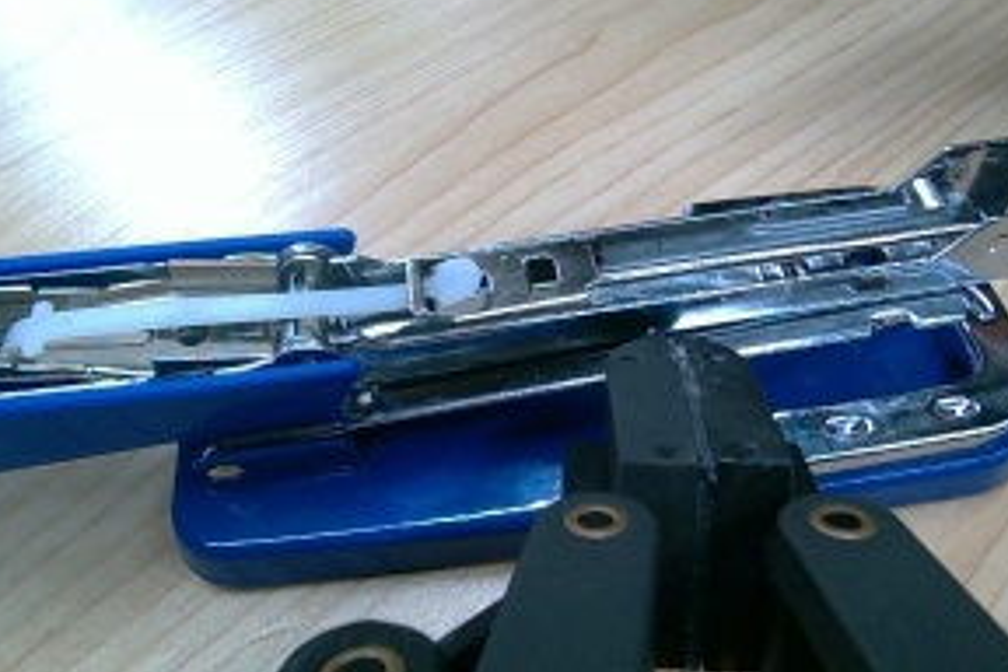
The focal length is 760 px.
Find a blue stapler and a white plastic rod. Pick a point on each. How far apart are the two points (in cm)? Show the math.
Blue stapler: pixel (369, 390), depth ≈ 10.6 cm
White plastic rod: pixel (176, 313), depth ≈ 9.7 cm
Gap across the image ≈ 2.4 cm
Depth gap = 10.6 − 9.7 = 0.9 cm
Distance = √(gap across the image² + depth gap²) = √(2.4² + 0.9²) = 2.6 cm
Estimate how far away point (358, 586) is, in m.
0.111
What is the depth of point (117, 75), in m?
0.177
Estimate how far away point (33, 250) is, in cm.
14.6
